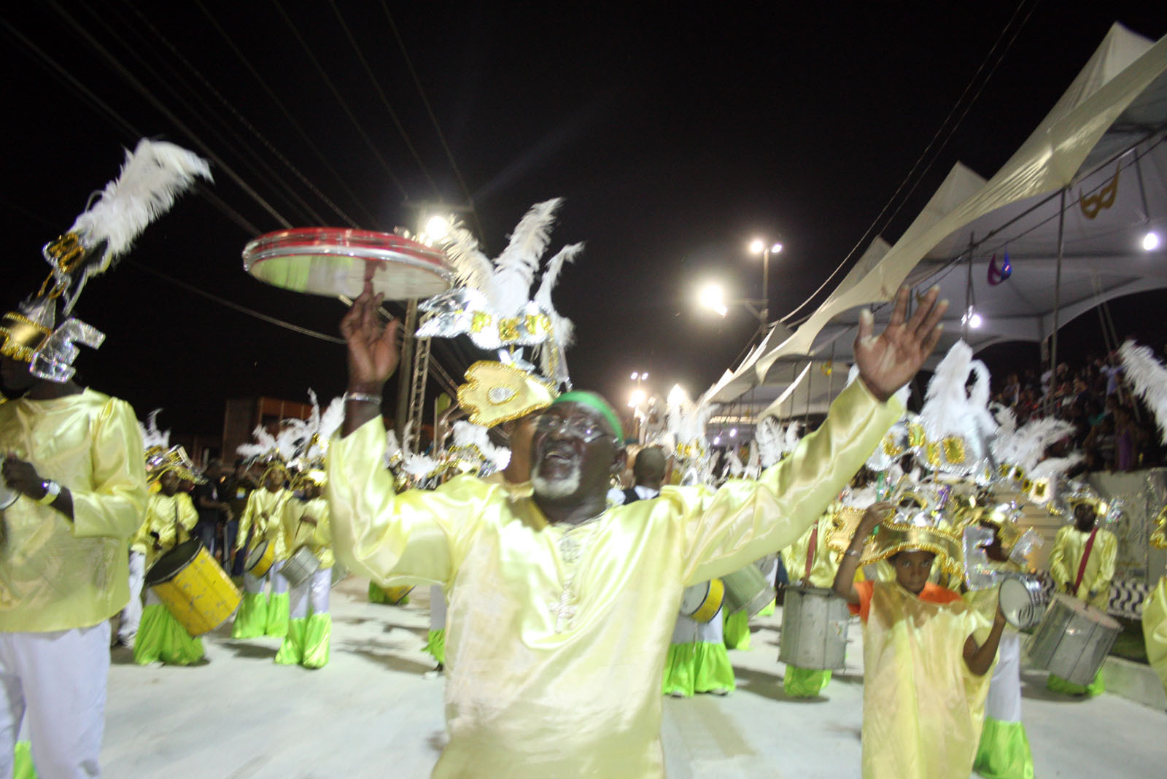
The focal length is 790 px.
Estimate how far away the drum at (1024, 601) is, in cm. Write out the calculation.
Opposite edges: (1021, 574), (1021, 631)
Actual size ≈ 27.0 cm
Size in pixels = 631 - 574 = 57 px
Depth = focal length * actual size / size in pixels = 790 * 27.0 / 57 = 374.2 cm
